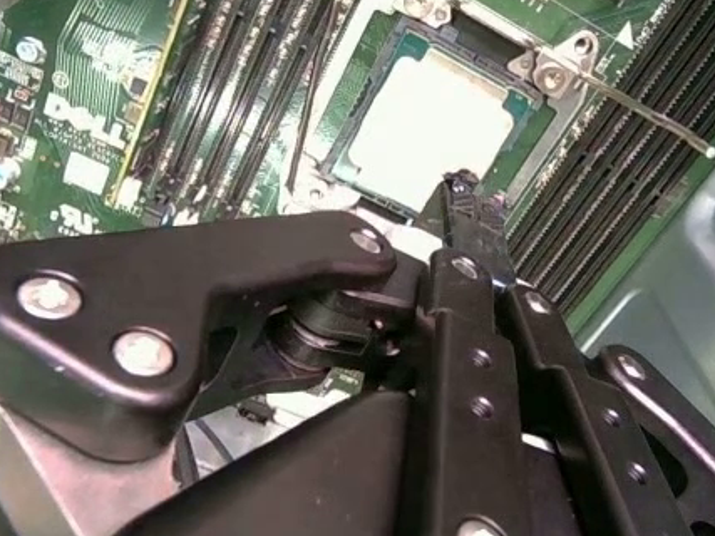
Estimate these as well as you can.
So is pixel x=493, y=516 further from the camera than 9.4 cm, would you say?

no

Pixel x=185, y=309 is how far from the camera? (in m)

0.081 m

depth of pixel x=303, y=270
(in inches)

4.0 in

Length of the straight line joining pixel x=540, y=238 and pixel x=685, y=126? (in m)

0.060 m

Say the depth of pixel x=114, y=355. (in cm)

7.0 cm

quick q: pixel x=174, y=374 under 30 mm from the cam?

no

